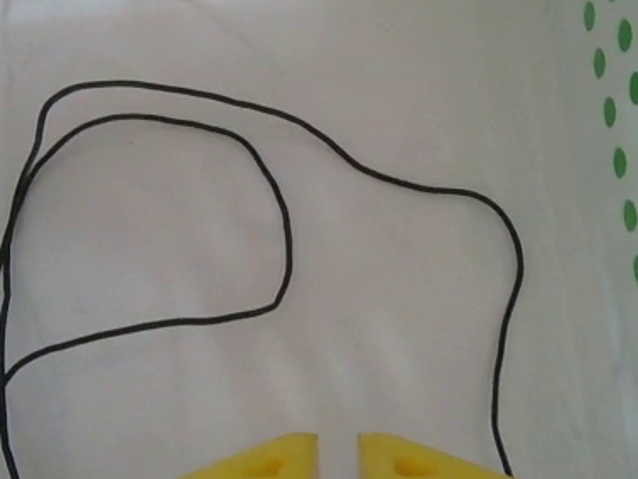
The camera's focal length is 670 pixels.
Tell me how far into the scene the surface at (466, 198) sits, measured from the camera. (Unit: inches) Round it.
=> The surface at (466, 198) sits about 8 inches away.
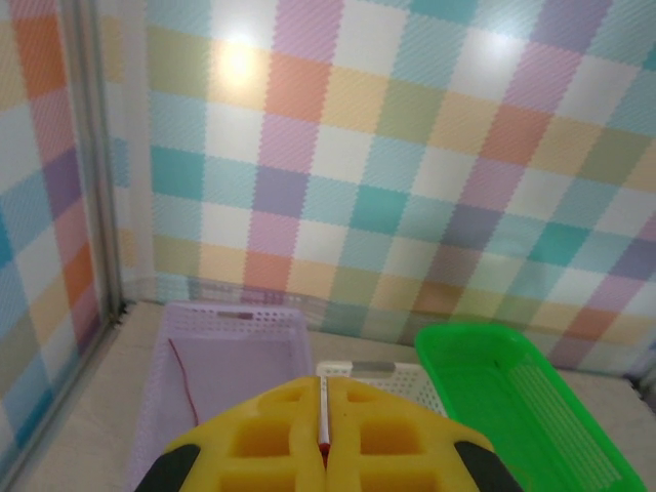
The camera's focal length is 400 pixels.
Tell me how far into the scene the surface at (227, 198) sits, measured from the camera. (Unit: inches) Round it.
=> The surface at (227, 198) sits about 28 inches away.
